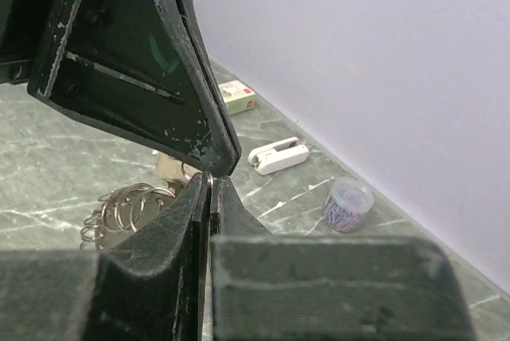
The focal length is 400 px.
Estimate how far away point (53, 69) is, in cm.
15.1
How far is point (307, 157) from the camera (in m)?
0.67
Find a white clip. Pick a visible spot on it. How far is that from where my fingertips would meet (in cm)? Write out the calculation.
Where the fingertips would meet: at (220, 179), depth ~ 14.9 cm
White clip: at (279, 155), depth ~ 62.8 cm
Forward = object depth - fingertip depth = 62.8 - 14.9 = 47.9 cm
Right of the fingertips ~ 8.4 cm
Down from the fingertips ~ 1.5 cm
Total distance = sqrt(forward**2 + right**2 + down**2) = sqrt(47.9**2 + 8.4**2 + 1.5**2) = 48.7 cm
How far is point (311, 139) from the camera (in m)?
0.73
